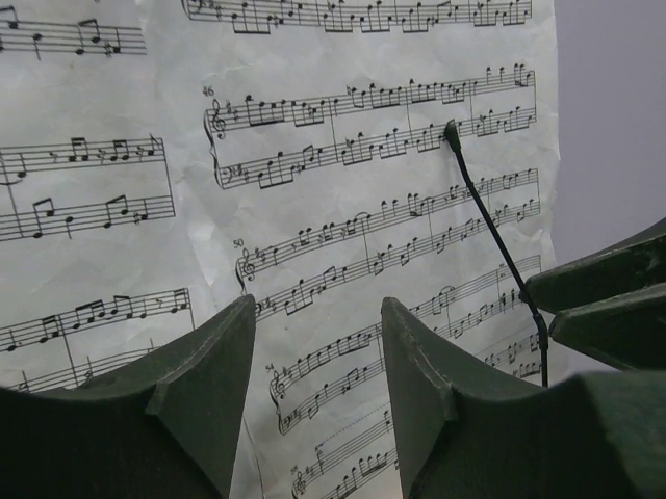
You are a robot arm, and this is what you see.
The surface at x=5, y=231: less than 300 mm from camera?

Yes.

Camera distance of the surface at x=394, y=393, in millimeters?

The depth is 115 mm.

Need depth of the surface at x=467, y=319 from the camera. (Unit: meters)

Roughly 0.23 m from the viewpoint.

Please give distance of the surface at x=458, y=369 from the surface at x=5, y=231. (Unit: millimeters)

126 mm or so.

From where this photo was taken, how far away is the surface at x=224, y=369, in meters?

Roughly 0.11 m.

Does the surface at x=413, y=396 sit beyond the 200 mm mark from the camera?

No.

